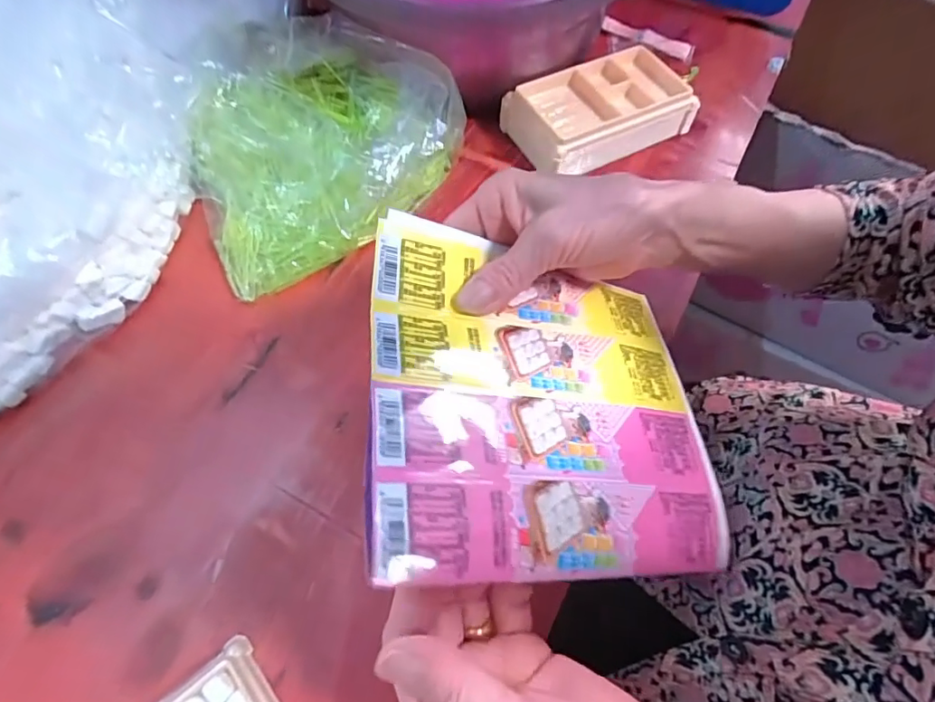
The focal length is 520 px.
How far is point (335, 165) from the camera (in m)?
0.340
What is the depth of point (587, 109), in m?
0.396
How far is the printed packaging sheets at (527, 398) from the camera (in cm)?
24.6
